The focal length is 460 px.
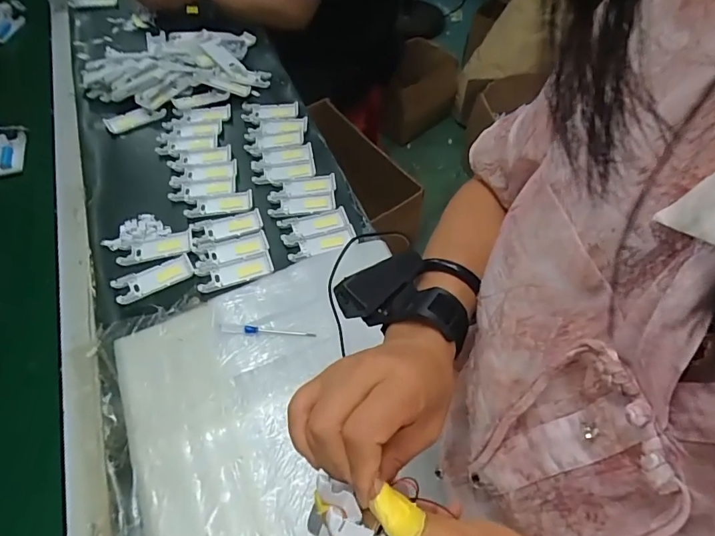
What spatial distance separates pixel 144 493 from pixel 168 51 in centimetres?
82.1

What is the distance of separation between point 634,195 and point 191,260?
56.8 centimetres

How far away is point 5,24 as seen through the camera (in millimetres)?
1015

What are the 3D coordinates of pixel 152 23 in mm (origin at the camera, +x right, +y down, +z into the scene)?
(-462, -552, 1036)

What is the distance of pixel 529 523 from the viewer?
273 millimetres

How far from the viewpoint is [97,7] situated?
1.063 meters

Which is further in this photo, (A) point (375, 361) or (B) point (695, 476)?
(A) point (375, 361)

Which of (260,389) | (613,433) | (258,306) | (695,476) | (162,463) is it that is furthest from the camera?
(258,306)

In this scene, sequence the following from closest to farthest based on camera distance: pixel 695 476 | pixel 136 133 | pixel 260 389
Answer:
pixel 695 476 < pixel 260 389 < pixel 136 133

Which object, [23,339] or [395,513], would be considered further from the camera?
[23,339]

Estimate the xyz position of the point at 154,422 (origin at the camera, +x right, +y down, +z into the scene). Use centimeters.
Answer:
(-22.9, 17.4, 51.8)

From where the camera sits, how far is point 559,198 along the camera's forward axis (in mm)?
251

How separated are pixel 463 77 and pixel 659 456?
1.741 meters

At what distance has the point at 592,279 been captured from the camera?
0.249 m

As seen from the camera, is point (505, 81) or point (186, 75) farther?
point (505, 81)

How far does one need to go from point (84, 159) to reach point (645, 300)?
83.5cm

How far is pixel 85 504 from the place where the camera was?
476 mm

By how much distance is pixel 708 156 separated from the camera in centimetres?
20.9

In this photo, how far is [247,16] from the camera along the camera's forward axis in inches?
40.65

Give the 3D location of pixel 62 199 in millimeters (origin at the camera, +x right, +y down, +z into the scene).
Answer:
(-460, -107, 717)

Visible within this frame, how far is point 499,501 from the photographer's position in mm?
297

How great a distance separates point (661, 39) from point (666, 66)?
1.2 cm

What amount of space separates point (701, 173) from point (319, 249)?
0.511 meters
